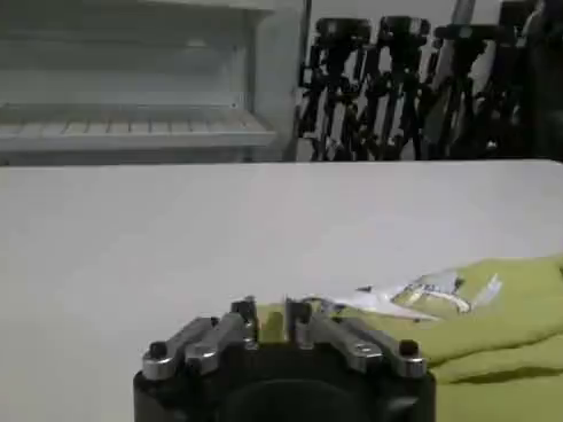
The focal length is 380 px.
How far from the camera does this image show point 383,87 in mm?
1308

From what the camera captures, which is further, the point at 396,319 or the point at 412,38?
the point at 412,38

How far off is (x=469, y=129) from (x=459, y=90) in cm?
14.9

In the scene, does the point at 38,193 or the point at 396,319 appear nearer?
the point at 396,319

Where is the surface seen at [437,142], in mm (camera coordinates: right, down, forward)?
(622, -273, 1579)

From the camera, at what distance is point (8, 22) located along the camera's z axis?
1.077m

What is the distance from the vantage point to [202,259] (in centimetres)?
36.5

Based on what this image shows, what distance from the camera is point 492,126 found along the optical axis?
4.673 feet

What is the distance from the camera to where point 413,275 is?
0.377 m

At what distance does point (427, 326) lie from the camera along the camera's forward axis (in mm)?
304

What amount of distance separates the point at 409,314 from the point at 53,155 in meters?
1.298

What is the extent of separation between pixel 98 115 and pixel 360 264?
1.061 meters

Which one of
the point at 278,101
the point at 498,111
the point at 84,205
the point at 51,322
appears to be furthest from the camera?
the point at 498,111

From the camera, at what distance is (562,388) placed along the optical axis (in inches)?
10.56

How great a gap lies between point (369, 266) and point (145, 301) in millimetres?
217

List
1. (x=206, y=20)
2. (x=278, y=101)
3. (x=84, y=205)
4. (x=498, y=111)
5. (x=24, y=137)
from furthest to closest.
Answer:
(x=498, y=111), (x=206, y=20), (x=278, y=101), (x=24, y=137), (x=84, y=205)

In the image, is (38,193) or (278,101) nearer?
(38,193)

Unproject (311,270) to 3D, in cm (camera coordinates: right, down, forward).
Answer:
(2.8, 5.7, 36.8)

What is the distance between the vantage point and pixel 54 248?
35.7cm

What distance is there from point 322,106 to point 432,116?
1.961 feet

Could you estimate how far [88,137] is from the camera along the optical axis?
0.970 m

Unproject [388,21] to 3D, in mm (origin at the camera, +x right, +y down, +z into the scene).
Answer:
(341, -612, 1256)

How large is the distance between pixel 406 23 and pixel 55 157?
4.170 ft
